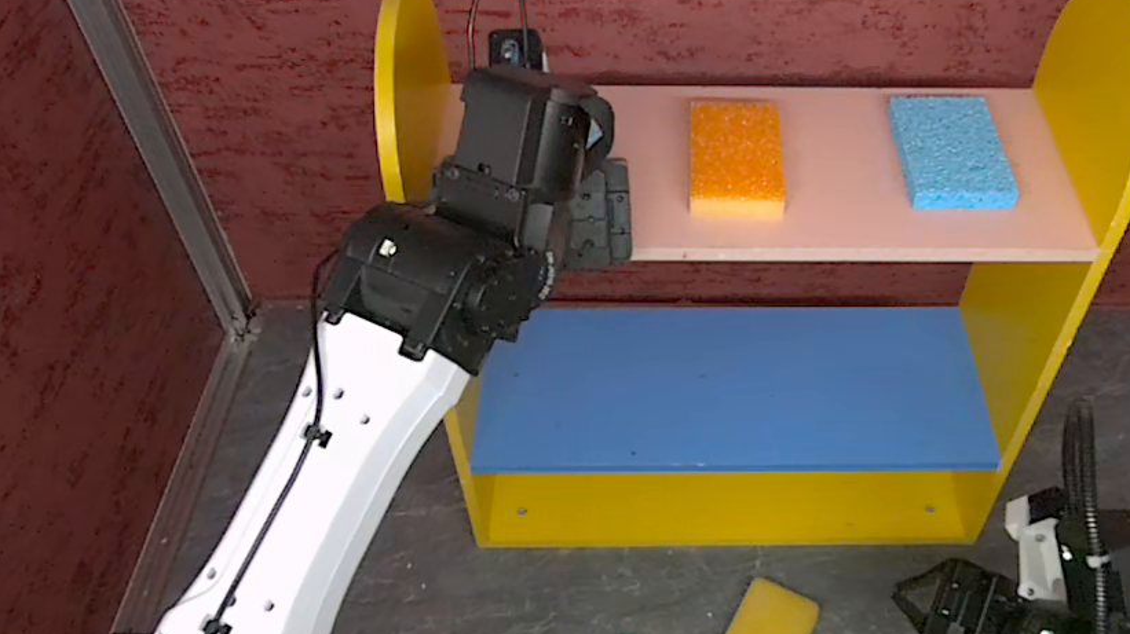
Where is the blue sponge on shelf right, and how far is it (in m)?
(954, 158), 0.752 m
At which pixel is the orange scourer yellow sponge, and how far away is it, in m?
(735, 149), 0.749 m
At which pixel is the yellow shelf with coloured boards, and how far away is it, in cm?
(845, 305), 125.2 cm
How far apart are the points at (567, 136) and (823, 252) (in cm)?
25.8
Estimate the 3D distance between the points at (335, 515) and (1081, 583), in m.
0.47
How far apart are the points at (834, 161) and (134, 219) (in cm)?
75.0
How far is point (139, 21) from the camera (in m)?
0.98
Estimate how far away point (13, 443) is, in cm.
86.0
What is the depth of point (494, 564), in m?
1.01
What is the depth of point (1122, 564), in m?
0.62
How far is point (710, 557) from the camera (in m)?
1.01
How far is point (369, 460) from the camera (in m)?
0.47
